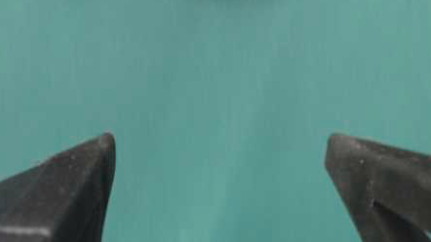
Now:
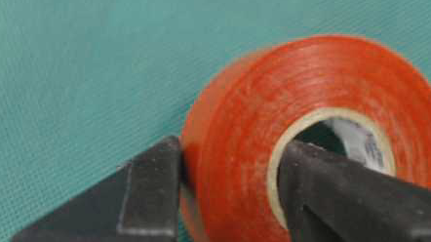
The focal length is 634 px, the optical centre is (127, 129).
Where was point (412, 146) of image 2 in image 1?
out of view
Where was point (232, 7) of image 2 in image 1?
out of view
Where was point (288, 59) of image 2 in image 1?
out of view
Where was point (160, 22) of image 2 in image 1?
out of view
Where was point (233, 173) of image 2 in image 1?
out of view
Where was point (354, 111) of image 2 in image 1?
out of view
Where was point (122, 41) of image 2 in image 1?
out of view
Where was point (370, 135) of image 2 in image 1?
out of view
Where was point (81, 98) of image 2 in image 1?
out of view
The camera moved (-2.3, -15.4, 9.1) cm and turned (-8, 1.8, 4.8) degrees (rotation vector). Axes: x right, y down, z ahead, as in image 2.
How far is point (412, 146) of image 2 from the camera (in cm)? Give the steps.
Same point in image 1: out of view, so can't triangulate
Estimated depth ≈ 15.8 cm
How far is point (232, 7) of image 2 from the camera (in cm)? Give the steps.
Same point in image 1: out of view, so can't triangulate
Estimated depth ≈ 19.1 cm
